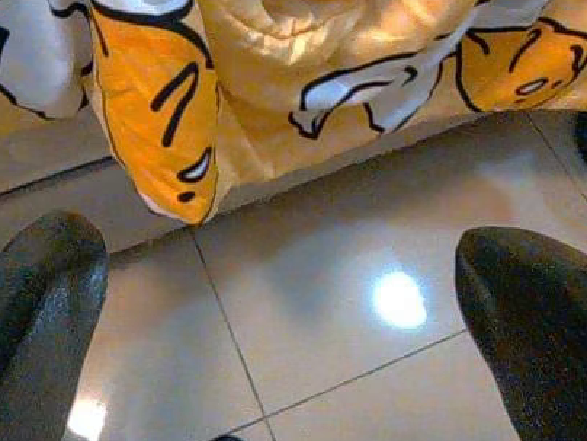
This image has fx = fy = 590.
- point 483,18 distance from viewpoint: 51.1 centimetres.
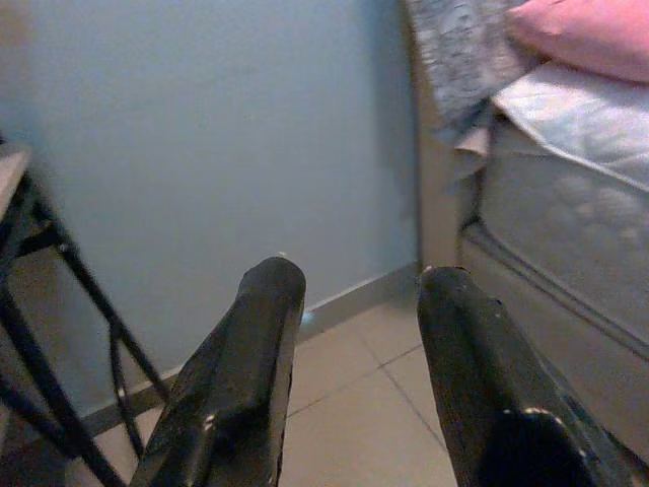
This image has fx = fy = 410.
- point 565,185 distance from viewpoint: 59.6 centimetres.
